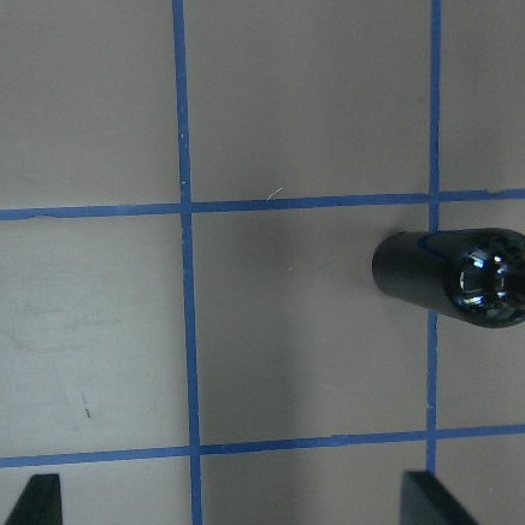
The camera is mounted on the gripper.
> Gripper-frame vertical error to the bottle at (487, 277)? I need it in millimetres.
39 millimetres up.
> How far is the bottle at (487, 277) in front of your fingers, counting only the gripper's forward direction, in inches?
8.8 inches.
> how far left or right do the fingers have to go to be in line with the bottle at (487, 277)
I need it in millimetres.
194 millimetres to the right.
